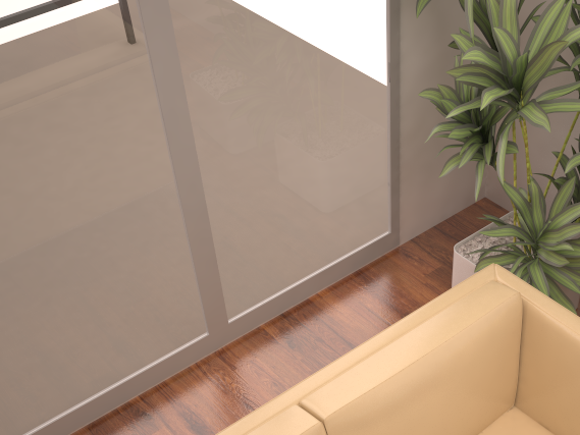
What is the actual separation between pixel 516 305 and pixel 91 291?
1.52 meters

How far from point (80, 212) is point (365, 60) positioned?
1.27 m

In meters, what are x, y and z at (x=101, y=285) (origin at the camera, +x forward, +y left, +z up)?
(3.32, 0.68, -0.25)

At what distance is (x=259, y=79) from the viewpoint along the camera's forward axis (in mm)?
3364

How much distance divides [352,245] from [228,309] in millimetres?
675

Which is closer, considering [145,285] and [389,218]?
[145,285]

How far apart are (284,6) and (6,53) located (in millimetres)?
993

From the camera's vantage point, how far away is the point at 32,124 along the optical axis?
114 inches

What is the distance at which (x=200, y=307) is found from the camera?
3683 mm

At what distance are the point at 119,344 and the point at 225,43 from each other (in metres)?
1.20

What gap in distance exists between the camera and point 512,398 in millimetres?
2945

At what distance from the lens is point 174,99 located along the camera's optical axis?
317 cm

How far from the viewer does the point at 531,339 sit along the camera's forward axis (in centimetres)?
283

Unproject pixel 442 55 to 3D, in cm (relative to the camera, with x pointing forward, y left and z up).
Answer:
(392, -65, 68)

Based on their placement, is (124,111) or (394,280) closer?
(124,111)

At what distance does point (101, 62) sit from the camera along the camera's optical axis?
2951mm

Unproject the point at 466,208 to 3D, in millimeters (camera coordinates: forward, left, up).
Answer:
(4539, -885, 48)

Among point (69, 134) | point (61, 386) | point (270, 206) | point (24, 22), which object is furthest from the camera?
point (270, 206)

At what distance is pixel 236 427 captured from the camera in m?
2.49

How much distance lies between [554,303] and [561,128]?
1.42 metres

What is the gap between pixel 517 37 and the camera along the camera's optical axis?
9.32 feet

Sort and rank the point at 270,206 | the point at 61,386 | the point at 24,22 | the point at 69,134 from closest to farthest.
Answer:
the point at 24,22
the point at 69,134
the point at 61,386
the point at 270,206

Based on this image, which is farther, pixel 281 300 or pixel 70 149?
pixel 281 300
